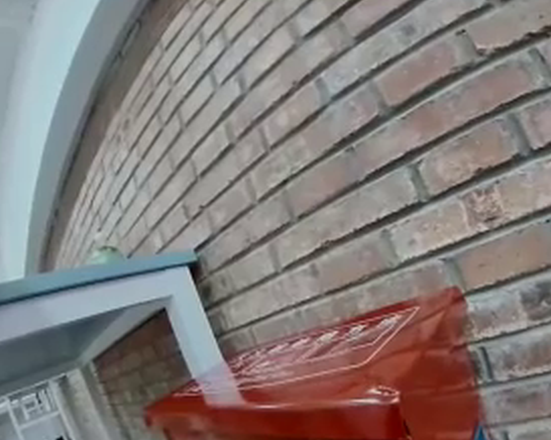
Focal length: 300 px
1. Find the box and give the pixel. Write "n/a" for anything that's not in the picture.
329,378
